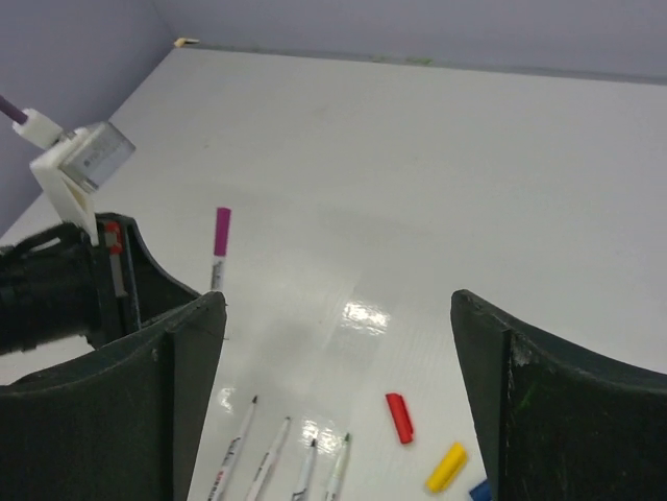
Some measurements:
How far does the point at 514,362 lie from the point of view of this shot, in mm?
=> 95 millimetres
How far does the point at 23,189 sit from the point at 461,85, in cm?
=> 67.8 centimetres
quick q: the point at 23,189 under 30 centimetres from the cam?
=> no
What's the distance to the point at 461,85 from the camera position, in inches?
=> 21.6 inches
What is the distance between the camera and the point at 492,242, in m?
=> 0.419 metres
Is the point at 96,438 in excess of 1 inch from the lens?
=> yes
